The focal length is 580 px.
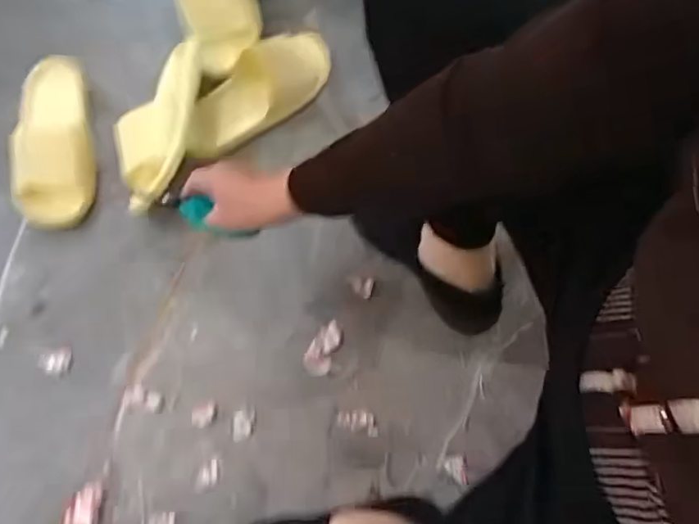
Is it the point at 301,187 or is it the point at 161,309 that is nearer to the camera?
the point at 301,187

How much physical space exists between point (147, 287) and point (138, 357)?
90mm

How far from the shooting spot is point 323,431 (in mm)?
704

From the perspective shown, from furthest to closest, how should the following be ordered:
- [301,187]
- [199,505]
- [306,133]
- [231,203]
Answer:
[306,133] → [199,505] → [231,203] → [301,187]

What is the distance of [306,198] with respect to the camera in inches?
19.50

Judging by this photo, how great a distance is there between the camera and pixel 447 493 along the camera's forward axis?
2.261 ft

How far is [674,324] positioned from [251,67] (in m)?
0.671

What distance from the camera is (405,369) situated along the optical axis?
72.4 centimetres

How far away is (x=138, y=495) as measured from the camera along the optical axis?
0.663m

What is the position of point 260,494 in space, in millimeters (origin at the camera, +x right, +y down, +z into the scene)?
(-105, 275, 677)

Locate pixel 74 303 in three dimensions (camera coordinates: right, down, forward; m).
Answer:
(-0.355, 0.053, 0.727)

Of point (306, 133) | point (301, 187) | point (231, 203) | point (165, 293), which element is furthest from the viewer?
point (306, 133)

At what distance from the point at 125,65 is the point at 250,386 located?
49.7cm

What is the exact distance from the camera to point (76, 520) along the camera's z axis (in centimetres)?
65.2

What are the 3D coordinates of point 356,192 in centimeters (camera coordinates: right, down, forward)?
(0.6, -5.8, 48.7)

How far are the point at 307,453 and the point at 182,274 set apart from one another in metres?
0.276

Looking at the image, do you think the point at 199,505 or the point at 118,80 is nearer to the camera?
the point at 199,505

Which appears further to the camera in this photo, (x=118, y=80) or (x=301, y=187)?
(x=118, y=80)

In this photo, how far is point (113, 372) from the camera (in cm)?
71.0

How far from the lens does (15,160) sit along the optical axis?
0.739 metres

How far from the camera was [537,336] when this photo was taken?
733mm

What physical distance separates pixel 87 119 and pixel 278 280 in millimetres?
338

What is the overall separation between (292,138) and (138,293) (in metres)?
0.303
